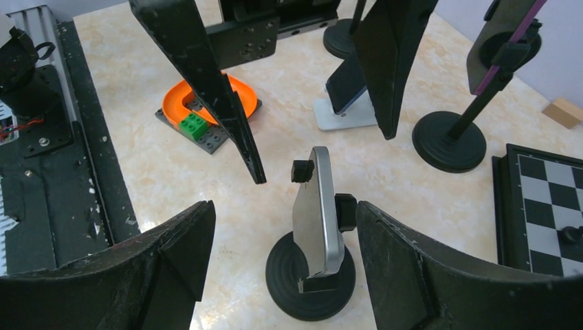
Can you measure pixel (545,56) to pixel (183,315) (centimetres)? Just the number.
67.1
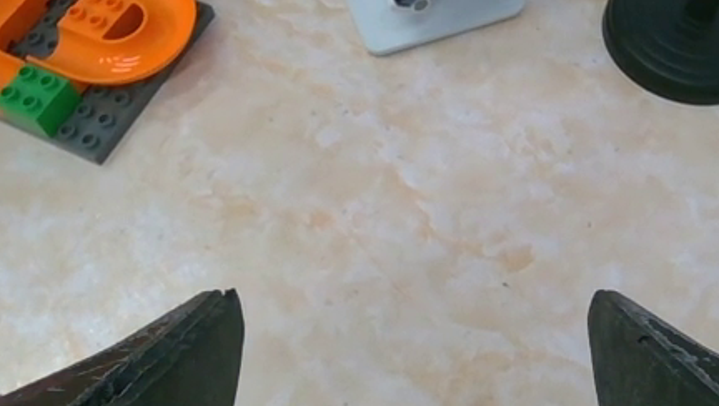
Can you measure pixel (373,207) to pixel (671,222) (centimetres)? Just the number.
17.0
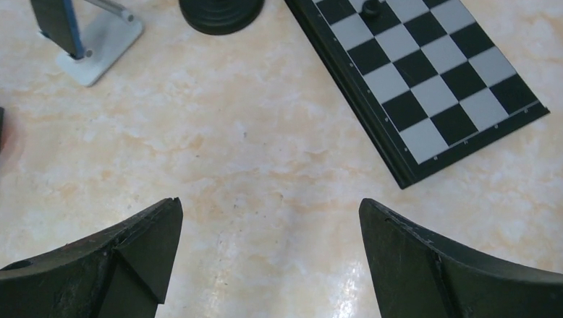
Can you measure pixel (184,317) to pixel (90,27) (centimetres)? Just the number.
38.2
